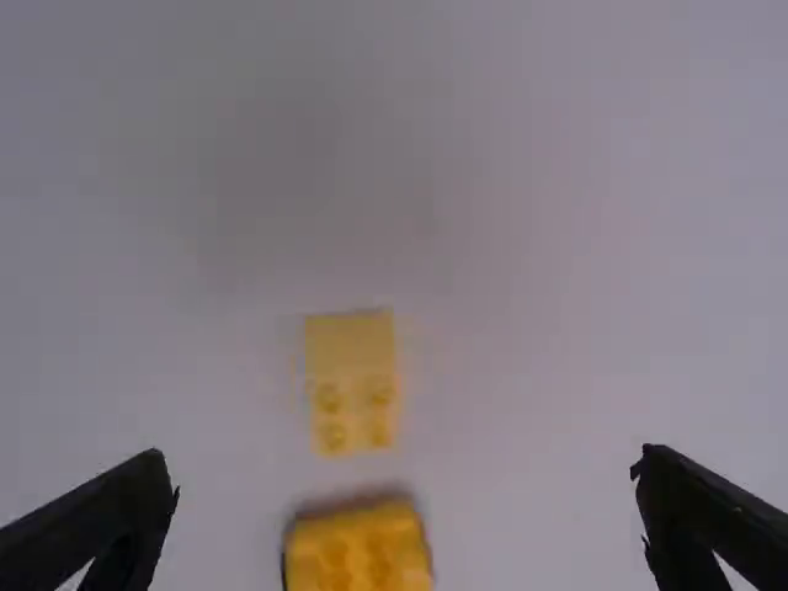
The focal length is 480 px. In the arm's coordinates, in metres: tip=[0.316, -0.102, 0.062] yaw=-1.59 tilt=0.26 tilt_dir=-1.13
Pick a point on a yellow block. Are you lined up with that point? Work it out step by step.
Yellow block: pixel (351, 383)
Spot straight below the gripper: (350, 315)
Gap right in the image ≈ -0.003 m
Gap up in the image ≈ -0.019 m
Image right, in the arm's axes = (cos(yaw), sin(yaw)) = (cos(-1.59), sin(-1.59)) = (-0.019, -1.000)
Image up, in the arm's axes = (-sin(yaw), cos(yaw)) = (1.000, -0.019)
Move = gap right * image right + gap up * image up = -0.003 * (-0.019, -1.000) + (-0.019) * (1.000, -0.019) = (-0.019, 0.003) m
Goal = tip + move = (0.316, -0.102) + (-0.019, 0.003) = (0.297, -0.099) m
Length of the move = sqrt((-0.019)^2 + 0.003^2) = 0.019 m
Lined up (within 0.02 m)? 0.019 < 0.02, so yes
